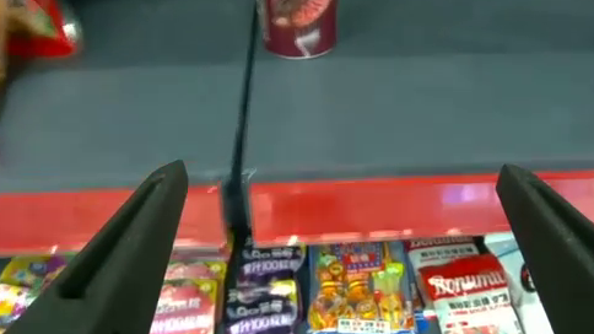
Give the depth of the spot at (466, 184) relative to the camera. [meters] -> 0.24 meters.
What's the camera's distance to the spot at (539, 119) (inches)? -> 11 inches.
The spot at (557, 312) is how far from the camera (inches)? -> 4 inches.
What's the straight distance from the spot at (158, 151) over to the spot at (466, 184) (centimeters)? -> 20 centimeters.
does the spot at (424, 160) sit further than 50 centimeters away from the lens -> Nope.
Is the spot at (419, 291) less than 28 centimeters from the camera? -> Nope.
